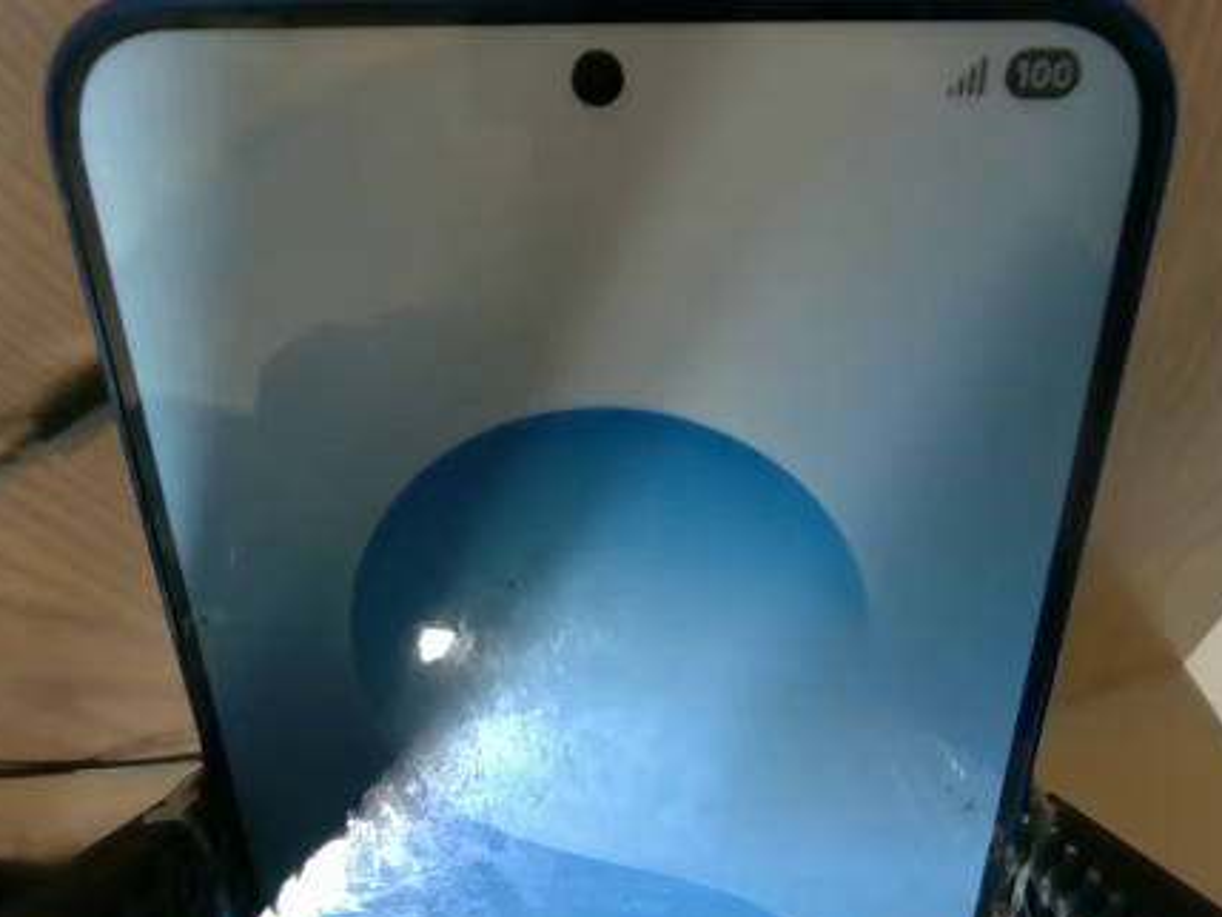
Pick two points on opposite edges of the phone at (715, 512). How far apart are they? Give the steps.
True size ≈ 7.4 cm
Edges: (143, 512), (1086, 512)
Size in pixels = 1086 − 143 = 943 px
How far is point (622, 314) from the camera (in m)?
0.065
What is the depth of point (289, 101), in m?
0.061
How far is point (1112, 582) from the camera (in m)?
0.573
